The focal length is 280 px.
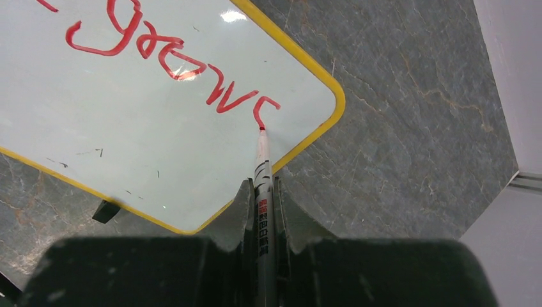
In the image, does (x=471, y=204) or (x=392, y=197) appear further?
(x=471, y=204)

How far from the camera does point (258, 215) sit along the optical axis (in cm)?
9.8

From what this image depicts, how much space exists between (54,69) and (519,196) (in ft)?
2.418

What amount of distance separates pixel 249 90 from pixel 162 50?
5.3 centimetres

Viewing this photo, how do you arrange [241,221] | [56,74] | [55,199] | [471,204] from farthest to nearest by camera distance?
[471,204], [55,199], [56,74], [241,221]

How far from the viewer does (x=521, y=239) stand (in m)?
0.474

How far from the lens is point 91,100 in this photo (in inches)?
7.02

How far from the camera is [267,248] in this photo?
0.321 feet

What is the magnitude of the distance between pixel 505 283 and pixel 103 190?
579 millimetres

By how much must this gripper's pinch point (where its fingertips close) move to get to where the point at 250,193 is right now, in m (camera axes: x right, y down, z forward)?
(-0.007, 0.000, -0.033)

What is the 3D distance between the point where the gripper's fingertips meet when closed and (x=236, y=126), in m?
0.052

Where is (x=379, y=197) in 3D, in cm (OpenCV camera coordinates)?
(16.2, 6.4, 40.6)

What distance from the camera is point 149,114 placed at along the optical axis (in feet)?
0.597

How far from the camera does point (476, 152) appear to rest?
1.596 ft

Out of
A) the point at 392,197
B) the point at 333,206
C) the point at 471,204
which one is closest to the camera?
the point at 333,206

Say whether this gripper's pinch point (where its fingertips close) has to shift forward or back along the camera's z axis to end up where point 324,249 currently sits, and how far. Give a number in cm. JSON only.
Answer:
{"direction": "back", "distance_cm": 11.6}

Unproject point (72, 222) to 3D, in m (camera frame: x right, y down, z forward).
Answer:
(-0.186, 0.064, 0.258)

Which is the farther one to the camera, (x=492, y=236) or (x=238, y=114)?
(x=492, y=236)

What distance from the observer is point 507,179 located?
0.535 m

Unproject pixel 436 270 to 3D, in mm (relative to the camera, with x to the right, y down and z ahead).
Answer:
(19, 13, 32)

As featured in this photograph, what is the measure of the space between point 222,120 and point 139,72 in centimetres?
5.6

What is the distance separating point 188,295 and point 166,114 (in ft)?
0.546

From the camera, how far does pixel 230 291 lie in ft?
0.160

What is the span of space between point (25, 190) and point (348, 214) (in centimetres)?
35.9

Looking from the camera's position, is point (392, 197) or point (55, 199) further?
point (392, 197)

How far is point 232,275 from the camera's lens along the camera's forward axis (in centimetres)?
5.1

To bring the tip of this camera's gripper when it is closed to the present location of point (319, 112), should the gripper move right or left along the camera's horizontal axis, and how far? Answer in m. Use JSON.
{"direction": "right", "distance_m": 0.032}
